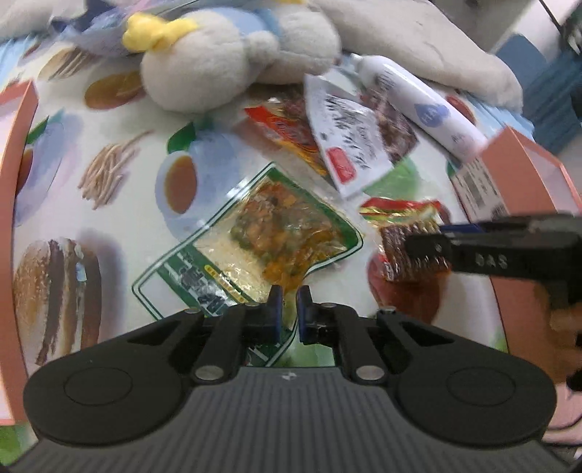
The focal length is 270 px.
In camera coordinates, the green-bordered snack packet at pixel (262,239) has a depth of 18.8cm.
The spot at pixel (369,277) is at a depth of 21.0cm.
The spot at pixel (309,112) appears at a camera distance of 23.6cm.
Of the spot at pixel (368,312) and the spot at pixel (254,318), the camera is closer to the spot at pixel (254,318).
